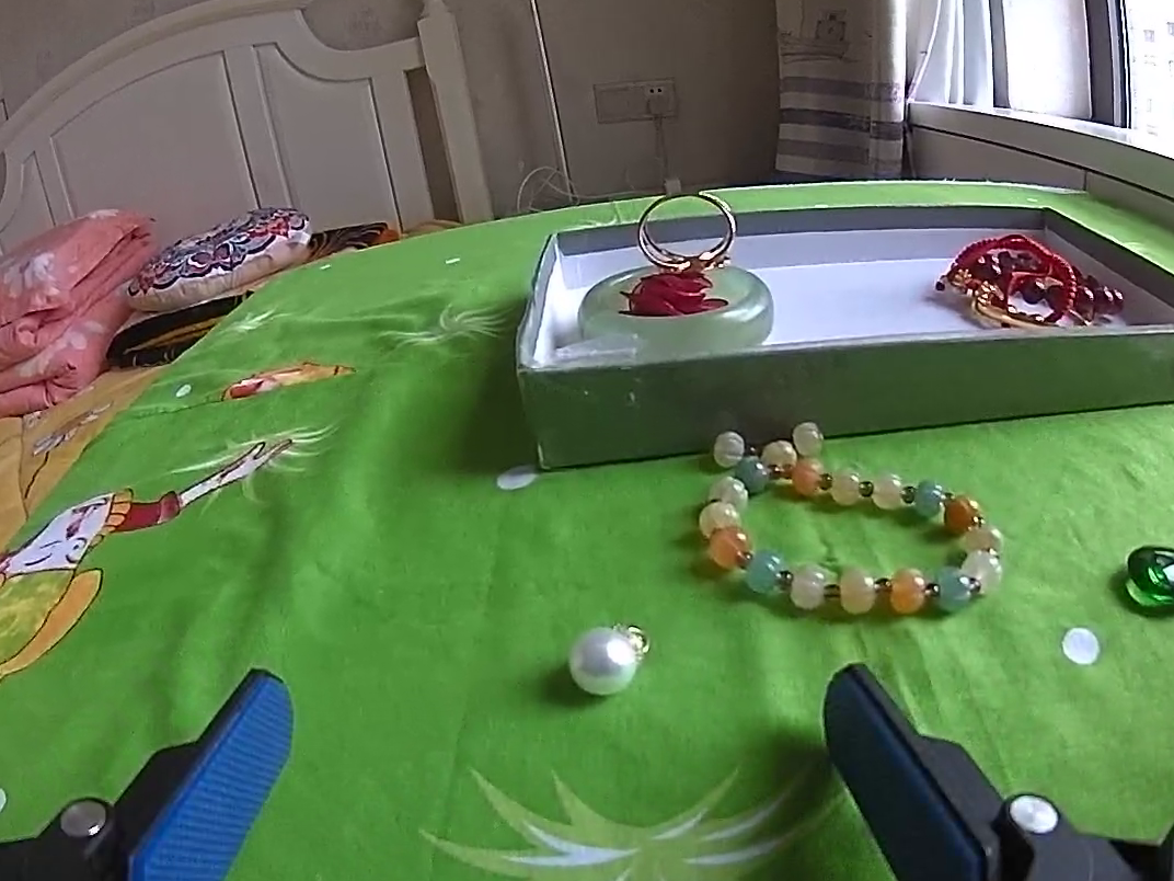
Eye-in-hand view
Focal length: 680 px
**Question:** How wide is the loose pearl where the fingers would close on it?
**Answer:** 1.4 centimetres.

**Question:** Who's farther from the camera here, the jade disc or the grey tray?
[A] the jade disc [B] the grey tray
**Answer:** A

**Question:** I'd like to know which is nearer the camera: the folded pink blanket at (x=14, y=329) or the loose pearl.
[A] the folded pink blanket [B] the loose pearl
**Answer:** B

